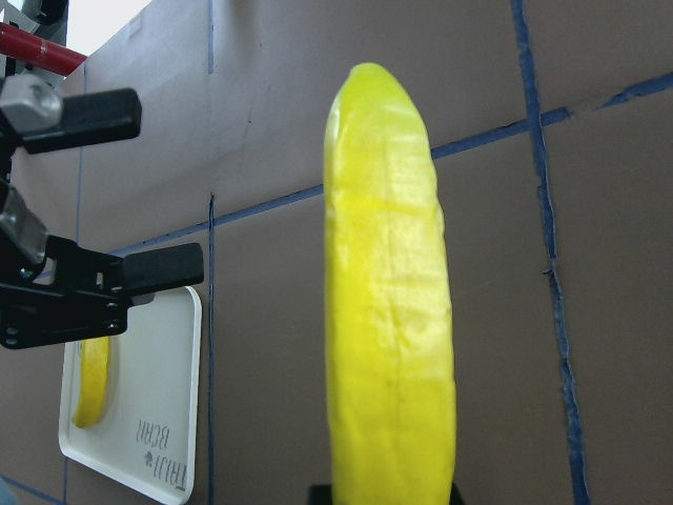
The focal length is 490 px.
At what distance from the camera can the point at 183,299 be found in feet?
2.06

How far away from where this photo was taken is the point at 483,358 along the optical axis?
1.203ft

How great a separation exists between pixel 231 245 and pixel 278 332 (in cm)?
13.0

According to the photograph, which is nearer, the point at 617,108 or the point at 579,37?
the point at 617,108

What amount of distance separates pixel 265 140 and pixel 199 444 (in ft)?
1.20

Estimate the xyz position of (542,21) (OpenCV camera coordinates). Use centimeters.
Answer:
(15.4, -17.3, 36.5)

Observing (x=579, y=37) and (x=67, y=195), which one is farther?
(x=67, y=195)

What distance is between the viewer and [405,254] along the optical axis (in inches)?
4.76

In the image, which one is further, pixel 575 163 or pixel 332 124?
pixel 575 163

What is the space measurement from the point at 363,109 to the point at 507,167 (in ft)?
0.89

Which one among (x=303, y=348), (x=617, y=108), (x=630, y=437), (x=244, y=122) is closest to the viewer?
(x=630, y=437)

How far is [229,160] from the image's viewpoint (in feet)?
1.97

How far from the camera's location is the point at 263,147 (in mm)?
560

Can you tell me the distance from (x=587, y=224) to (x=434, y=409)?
0.874 feet

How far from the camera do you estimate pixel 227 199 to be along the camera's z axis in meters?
0.59

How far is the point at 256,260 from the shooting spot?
0.55 m

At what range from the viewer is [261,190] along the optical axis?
55.5 cm

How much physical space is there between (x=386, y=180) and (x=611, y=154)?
0.27m

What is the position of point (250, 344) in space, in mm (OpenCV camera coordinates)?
(-96, 104, 538)

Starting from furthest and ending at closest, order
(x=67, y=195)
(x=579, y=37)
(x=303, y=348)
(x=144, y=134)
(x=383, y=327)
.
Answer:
(x=67, y=195), (x=144, y=134), (x=303, y=348), (x=579, y=37), (x=383, y=327)

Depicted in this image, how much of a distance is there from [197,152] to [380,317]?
0.59 metres

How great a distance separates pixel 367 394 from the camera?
0.11 m

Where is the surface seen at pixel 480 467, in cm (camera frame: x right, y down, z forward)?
(10.5, 16.0, 35.9)
